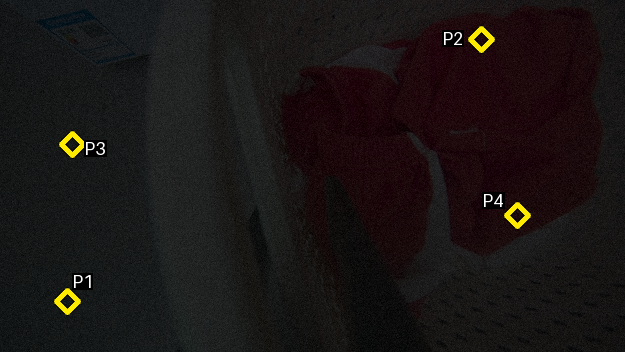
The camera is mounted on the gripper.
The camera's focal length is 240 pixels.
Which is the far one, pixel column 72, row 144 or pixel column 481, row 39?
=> Pixel column 72, row 144
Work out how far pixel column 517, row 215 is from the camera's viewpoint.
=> 202 mm
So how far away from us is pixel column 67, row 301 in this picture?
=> 367 mm
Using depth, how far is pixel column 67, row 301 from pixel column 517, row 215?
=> 635 mm
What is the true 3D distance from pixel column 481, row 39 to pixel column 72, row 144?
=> 622 mm
